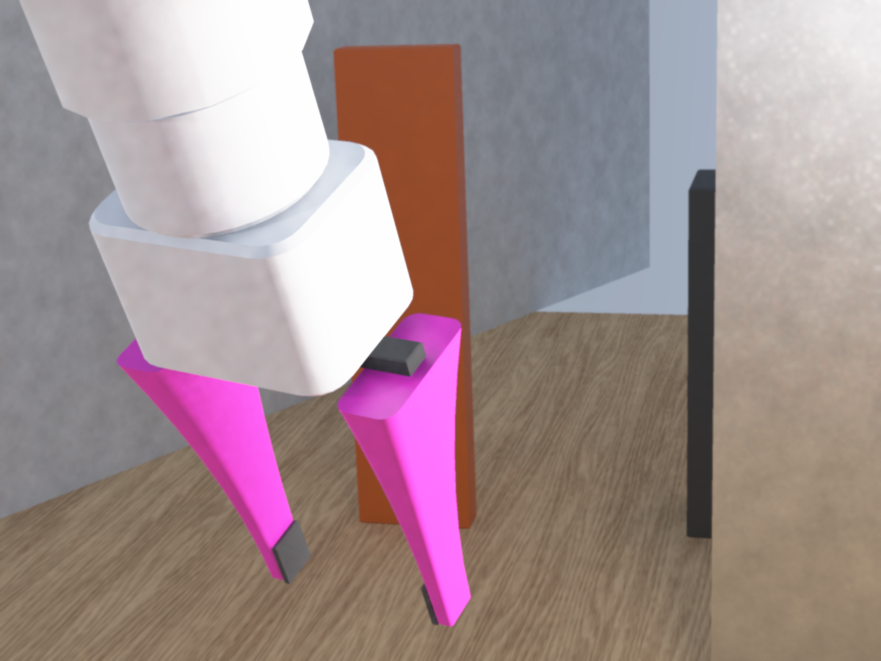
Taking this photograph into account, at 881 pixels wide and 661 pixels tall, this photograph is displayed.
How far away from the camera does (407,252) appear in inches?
110.30

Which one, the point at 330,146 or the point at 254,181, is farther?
the point at 330,146

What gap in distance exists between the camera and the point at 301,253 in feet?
1.281

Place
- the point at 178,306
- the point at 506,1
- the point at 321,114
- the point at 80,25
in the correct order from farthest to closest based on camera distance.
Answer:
1. the point at 506,1
2. the point at 321,114
3. the point at 178,306
4. the point at 80,25

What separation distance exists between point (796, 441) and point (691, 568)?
678 mm

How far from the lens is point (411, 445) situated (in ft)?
1.418

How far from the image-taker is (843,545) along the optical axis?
2113 mm

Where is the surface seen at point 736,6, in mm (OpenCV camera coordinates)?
(386, -422, 1955)

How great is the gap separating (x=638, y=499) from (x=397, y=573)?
57.5 cm

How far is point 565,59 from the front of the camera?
14.716ft

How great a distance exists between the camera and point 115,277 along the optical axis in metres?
0.424

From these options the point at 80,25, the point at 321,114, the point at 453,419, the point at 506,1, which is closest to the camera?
the point at 80,25

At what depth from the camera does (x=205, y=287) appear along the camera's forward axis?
406 mm

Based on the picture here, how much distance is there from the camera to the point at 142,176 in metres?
0.387

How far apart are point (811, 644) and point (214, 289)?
6.279 feet

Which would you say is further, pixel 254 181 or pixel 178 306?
pixel 178 306

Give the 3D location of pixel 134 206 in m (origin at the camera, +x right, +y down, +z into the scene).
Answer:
(-0.081, -0.033, 0.398)

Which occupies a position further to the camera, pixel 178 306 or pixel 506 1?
pixel 506 1

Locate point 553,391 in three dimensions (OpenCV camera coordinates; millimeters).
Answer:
(284, 152, 3762)

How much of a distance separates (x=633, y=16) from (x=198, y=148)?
14.864 ft

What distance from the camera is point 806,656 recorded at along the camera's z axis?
217.0 centimetres

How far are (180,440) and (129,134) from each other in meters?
3.120

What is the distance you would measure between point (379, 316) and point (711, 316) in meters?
2.348
